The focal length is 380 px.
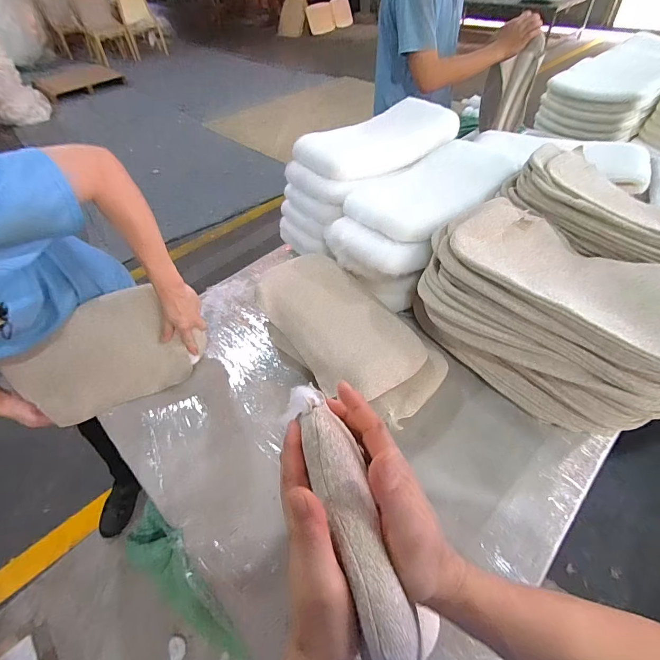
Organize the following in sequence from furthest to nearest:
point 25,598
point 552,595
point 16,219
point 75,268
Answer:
point 25,598, point 75,268, point 16,219, point 552,595

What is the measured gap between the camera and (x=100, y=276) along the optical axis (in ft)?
2.814

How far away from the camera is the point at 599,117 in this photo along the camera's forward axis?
200.7 centimetres

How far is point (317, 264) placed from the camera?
38.43 inches

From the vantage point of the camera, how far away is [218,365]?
94.8cm

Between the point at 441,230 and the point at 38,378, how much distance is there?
0.965 meters

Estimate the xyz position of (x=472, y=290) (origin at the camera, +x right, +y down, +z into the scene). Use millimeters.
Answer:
(270, -76, 722)

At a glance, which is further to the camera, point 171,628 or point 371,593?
point 171,628

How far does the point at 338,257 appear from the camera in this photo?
3.179 ft

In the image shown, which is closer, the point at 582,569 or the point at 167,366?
the point at 167,366

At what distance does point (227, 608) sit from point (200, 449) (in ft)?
0.946

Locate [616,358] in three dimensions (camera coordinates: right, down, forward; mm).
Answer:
(443, 44, 589)

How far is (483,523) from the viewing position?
664mm

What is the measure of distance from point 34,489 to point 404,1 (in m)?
2.175

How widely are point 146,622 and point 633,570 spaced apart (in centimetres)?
161.3

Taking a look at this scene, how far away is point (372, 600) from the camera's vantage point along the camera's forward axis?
24.8cm

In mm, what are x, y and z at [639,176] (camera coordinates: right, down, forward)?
(822, -407, 1013)

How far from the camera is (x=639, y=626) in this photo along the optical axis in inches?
10.59

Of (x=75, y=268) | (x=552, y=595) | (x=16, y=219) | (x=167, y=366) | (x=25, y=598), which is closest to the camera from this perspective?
(x=552, y=595)

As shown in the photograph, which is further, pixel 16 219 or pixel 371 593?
pixel 16 219

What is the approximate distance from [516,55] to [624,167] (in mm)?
517

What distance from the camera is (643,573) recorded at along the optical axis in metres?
1.249

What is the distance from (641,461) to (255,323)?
1.535m
